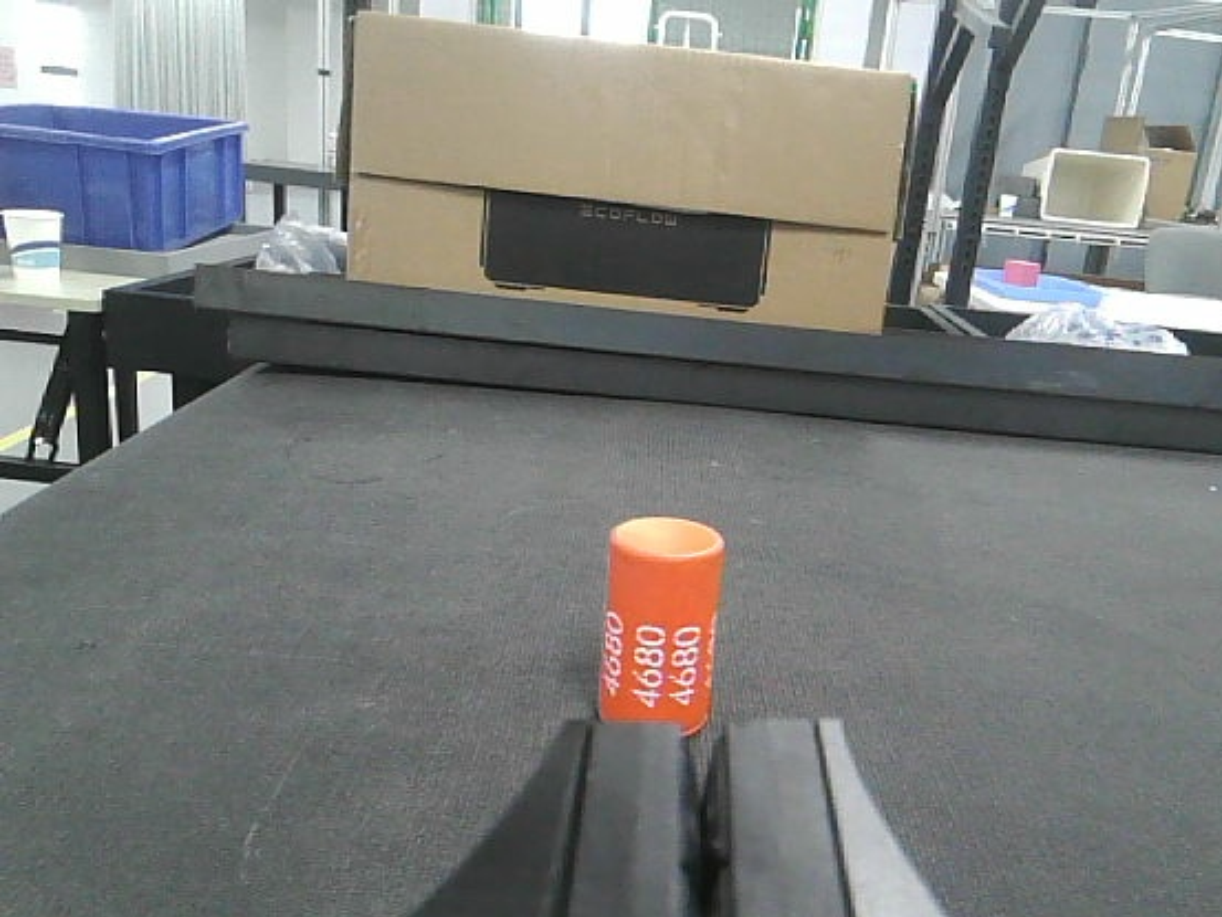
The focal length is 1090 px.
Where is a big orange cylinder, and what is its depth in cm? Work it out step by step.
Position in the image: (666, 562)
Endpoints: (606, 620), (713, 629)
Size in pixels = sqrt((713 - 606)**2 + (629 - 620)**2) = 107 px
True size ~ 4.2 cm
Distance from the camera = focal length * true size / size in pixels = 1090 * 4.2 / 107 = 42.8 cm
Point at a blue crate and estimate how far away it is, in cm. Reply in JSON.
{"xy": [140, 182], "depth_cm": 133.5}
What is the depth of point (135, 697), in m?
0.429
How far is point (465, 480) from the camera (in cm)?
70.6
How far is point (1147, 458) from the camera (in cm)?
91.2
